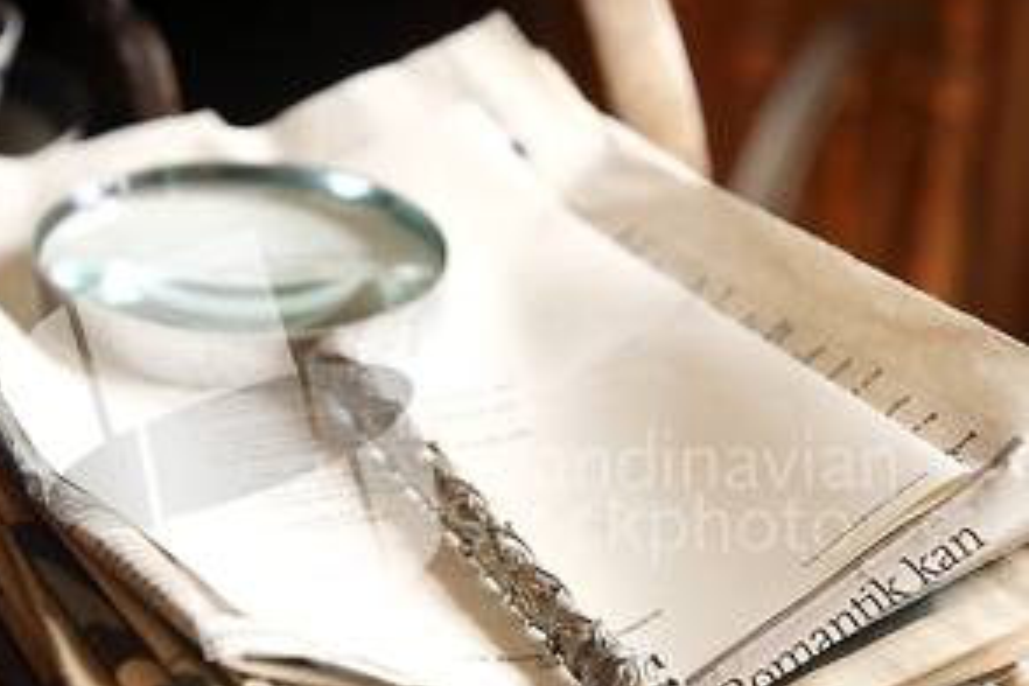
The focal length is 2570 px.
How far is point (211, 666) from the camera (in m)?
0.431
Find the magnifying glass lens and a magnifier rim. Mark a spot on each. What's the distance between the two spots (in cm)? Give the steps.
Magnifying glass lens: pixel (239, 250), depth ≈ 57.7 cm
Magnifier rim: pixel (239, 176), depth ≈ 60.5 cm
Offset in the image plane ≈ 2.0 cm
Depth offset = 60.5 - 57.7 = 2.8 cm
Distance = √(offset in the image plane² + depth offset²) = √(2.0² + 2.8²) = 3.4 cm
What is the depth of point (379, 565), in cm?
48.0
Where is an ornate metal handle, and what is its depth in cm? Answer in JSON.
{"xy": [540, 596], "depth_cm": 46.8}
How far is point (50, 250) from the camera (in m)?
0.563
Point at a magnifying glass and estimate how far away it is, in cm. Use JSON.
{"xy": [316, 306], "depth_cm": 55.9}
